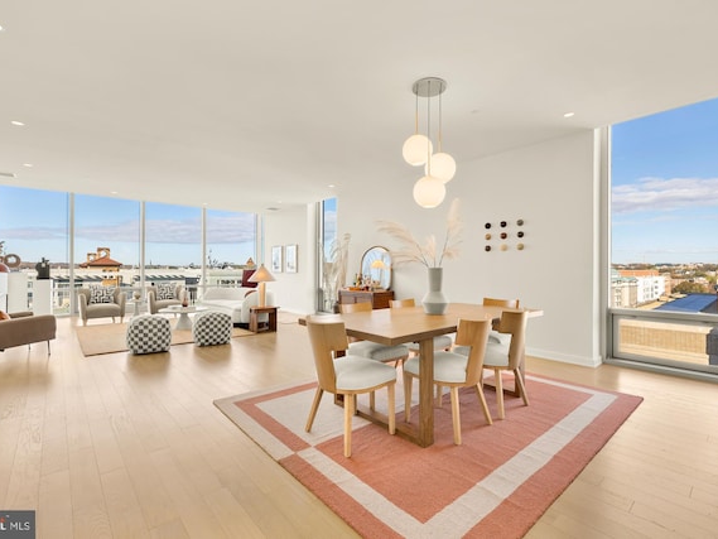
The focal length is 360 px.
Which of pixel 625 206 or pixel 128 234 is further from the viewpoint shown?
pixel 128 234

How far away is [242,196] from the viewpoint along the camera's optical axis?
26.1 feet

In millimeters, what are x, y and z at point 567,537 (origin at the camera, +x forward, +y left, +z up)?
(1614, -919, -1184)

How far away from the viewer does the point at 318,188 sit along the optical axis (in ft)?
23.9

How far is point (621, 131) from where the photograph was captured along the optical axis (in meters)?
4.38

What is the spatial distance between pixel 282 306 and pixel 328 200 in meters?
3.27

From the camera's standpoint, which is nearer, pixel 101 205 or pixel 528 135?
pixel 528 135

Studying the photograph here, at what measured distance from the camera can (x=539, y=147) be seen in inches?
184

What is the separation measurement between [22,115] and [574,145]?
6.18 m

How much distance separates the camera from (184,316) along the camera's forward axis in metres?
6.84

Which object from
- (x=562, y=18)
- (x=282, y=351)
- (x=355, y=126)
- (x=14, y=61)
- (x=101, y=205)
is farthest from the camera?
(x=101, y=205)

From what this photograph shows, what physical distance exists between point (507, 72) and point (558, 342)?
3.24 m

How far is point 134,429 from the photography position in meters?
2.57

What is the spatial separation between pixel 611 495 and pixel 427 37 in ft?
9.74

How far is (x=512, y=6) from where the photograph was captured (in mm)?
2229

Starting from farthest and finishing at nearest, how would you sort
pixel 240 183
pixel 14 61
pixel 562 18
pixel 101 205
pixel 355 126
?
1. pixel 101 205
2. pixel 240 183
3. pixel 355 126
4. pixel 14 61
5. pixel 562 18

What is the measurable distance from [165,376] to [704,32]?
5356mm

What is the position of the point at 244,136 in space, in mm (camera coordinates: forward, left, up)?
(4453, 1430, 1645)

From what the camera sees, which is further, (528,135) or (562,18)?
(528,135)

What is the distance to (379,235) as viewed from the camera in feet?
22.4

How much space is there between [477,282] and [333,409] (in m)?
3.17

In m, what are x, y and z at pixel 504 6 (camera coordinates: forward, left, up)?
(2.23, -0.89, 1.61)

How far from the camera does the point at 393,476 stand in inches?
80.4
